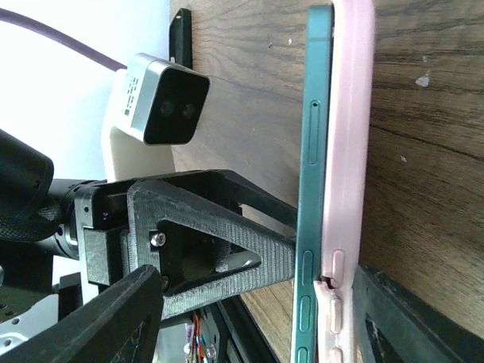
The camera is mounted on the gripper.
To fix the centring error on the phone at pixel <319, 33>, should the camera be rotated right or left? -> right
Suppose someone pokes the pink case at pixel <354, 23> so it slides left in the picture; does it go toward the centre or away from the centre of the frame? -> toward the centre
